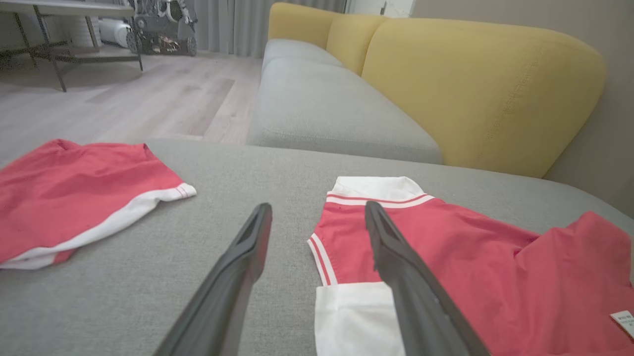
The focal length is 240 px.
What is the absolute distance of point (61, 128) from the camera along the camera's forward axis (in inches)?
41.73

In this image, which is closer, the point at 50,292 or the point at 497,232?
the point at 50,292

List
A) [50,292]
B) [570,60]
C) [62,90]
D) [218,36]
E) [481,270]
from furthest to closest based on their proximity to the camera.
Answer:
[218,36] → [62,90] → [570,60] → [481,270] → [50,292]

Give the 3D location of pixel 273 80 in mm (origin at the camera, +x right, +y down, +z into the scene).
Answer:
(-170, -430, 954)

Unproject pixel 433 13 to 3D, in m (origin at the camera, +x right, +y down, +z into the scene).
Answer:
(0.687, -1.034, 1.384)

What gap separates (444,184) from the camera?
41.9 centimetres

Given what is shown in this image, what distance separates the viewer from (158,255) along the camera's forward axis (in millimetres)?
225

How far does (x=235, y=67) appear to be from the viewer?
8.656 ft

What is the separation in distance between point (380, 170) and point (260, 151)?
216mm

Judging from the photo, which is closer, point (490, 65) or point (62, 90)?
point (490, 65)

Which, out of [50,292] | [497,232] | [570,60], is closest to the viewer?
[50,292]

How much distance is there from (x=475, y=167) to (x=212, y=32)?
3.660 metres

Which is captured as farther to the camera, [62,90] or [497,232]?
[62,90]

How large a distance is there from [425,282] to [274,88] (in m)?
0.893

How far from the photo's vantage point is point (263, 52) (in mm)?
3332

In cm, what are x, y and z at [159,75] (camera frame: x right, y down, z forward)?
(-130.1, -93.7, 196.1)

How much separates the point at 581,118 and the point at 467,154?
0.307m

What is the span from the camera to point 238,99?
1.781 meters

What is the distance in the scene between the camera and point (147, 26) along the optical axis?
2.477 m

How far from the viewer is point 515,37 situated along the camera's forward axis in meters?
0.592

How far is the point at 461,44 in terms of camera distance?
0.738 metres

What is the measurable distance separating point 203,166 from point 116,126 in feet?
3.847

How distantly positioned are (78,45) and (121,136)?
228.4cm
